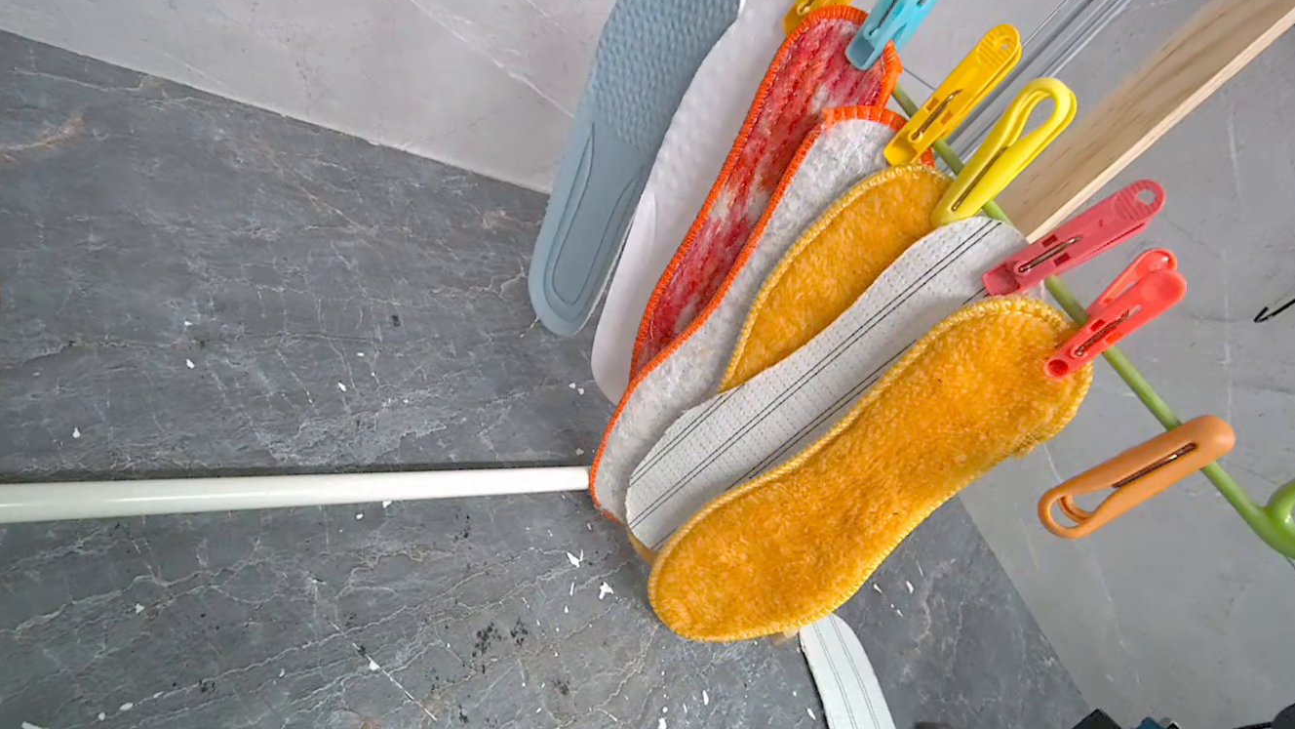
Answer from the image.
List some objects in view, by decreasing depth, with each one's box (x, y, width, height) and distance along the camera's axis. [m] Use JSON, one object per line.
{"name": "orange fuzzy insole", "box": [648, 298, 443, 343], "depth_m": 0.315}
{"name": "red shoe insole", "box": [631, 6, 270, 374], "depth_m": 0.288}
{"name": "orange fuzzy insole", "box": [719, 167, 231, 223], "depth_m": 0.283}
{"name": "yellow plastic clothespin", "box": [884, 25, 138, 141], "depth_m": 0.243}
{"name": "yellow plastic clothespin", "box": [932, 77, 146, 149], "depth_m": 0.238}
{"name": "red plastic clothespin", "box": [983, 181, 182, 116], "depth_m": 0.222}
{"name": "orange plastic clothespin", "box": [1037, 416, 198, 124], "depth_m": 0.220}
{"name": "red plastic clothespin", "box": [1044, 249, 143, 130], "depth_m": 0.209}

